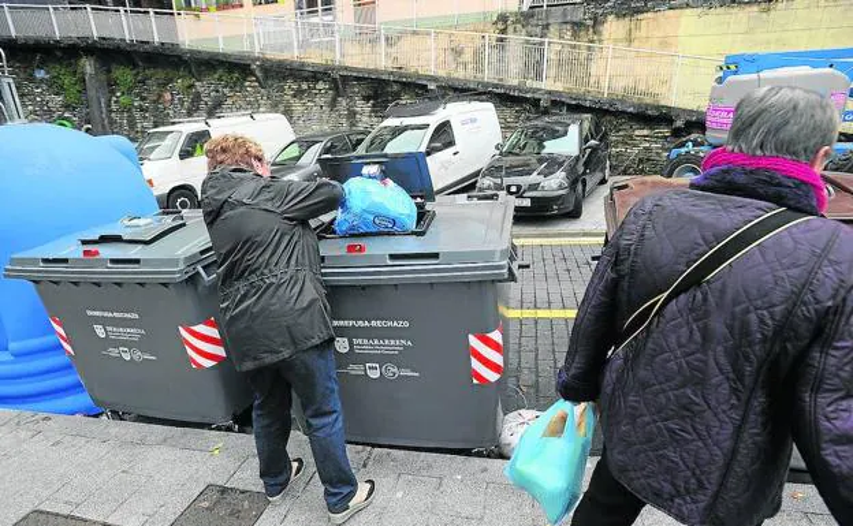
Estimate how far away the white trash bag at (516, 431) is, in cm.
289.6
